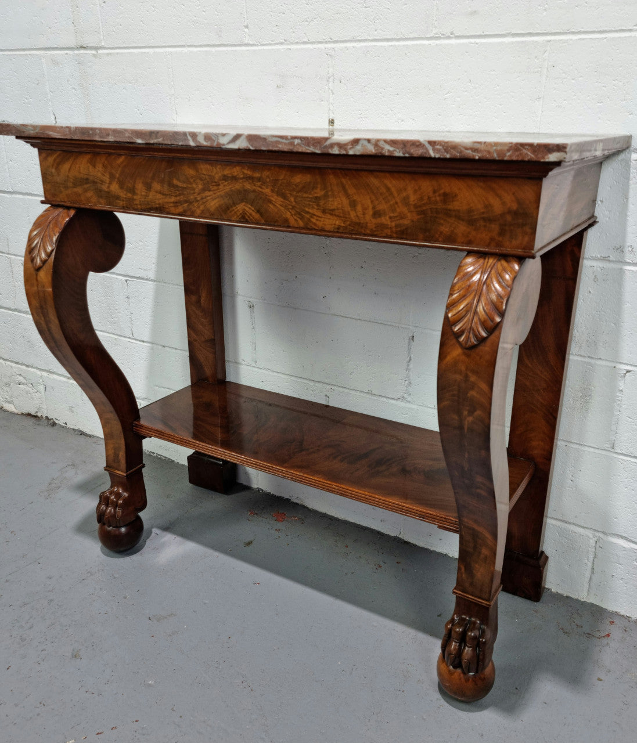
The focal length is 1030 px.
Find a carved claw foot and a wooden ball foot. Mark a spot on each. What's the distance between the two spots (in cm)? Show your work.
Carved claw foot: pixel (466, 658), depth ≈ 161.3 cm
Wooden ball foot: pixel (465, 681), depth ≈ 162.2 cm
Offset in the image plane ≈ 3.9 cm
Depth offset = 162.2 − 161.3 = 0.9 cm
Total distance = √(offset in the image plane² + depth offset²) = √(3.9² + 0.9²) = 4.0 cm
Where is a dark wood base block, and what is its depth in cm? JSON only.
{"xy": [524, 575], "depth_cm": 187.0}
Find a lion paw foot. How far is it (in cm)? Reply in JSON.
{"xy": [465, 644], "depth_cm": 162.4}
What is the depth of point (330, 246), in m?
1.96
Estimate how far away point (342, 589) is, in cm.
189.8
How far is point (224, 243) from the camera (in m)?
2.09
